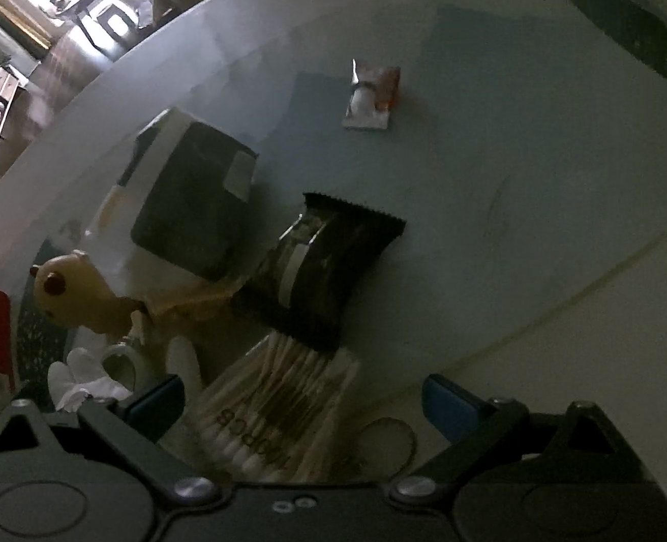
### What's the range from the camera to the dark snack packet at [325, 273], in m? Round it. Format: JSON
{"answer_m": 0.16}

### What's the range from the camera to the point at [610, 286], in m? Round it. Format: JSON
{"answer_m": 0.15}

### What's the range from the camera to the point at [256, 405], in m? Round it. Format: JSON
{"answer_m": 0.14}

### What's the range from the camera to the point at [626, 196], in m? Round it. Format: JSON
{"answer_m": 0.16}

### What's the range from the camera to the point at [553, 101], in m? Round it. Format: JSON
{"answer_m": 0.19}

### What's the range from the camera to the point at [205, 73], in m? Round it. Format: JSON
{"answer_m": 0.30}

